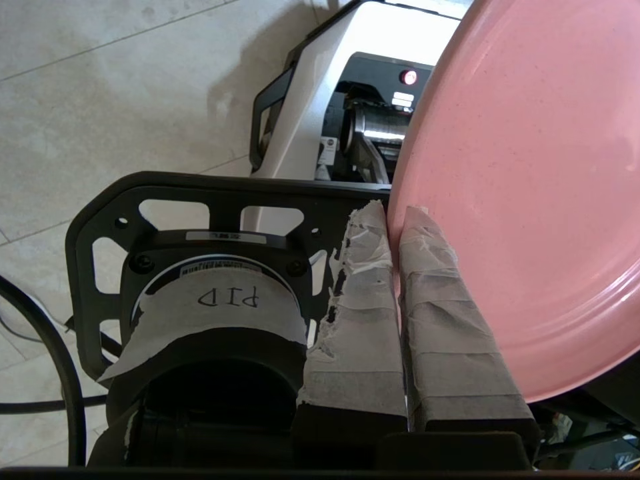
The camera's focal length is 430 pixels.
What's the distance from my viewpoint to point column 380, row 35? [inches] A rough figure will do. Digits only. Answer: 32
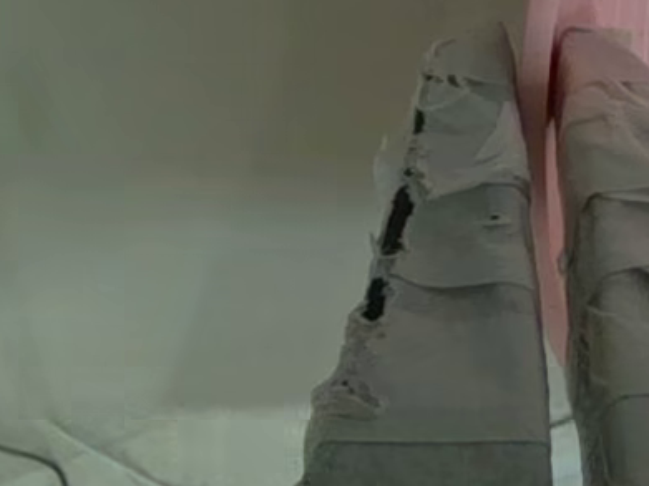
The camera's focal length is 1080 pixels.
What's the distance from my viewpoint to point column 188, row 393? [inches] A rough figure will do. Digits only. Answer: 9
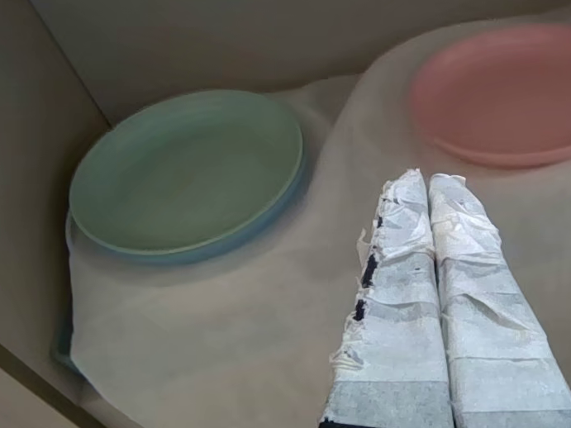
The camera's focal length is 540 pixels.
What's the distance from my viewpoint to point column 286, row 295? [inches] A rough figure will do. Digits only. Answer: 16
